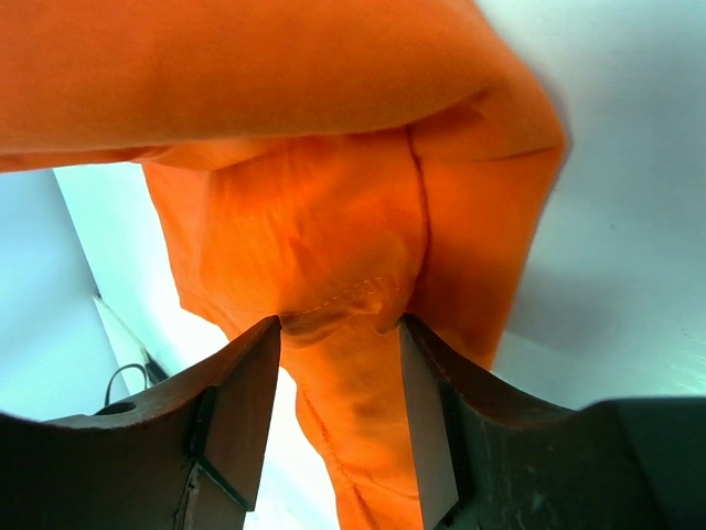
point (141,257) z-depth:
400 millimeters.
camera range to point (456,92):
85 millimeters.
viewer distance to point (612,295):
104 millimeters.
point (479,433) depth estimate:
52 millimeters.
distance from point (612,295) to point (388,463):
110 millimeters.
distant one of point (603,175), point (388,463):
Point (388,463).
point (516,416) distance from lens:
66 millimeters.
